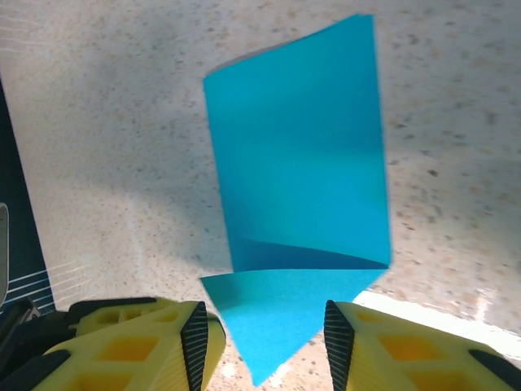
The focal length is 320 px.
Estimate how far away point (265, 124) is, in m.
0.156
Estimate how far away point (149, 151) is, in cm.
24.1
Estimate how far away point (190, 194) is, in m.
0.215
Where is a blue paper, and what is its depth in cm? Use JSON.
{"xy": [294, 110], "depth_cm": 14.3}
